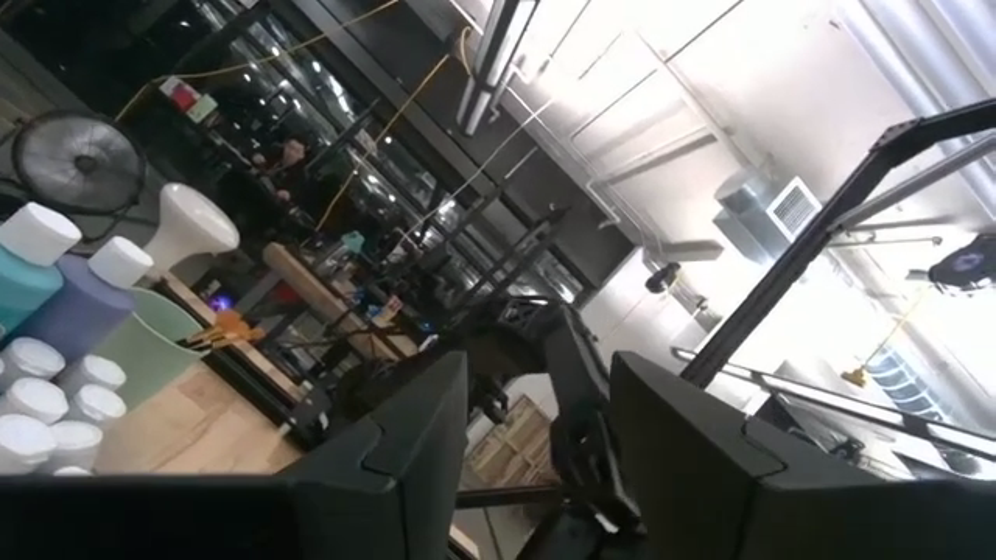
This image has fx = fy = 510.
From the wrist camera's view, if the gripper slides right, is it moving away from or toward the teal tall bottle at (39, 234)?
away from

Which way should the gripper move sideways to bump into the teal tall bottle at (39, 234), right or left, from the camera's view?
left

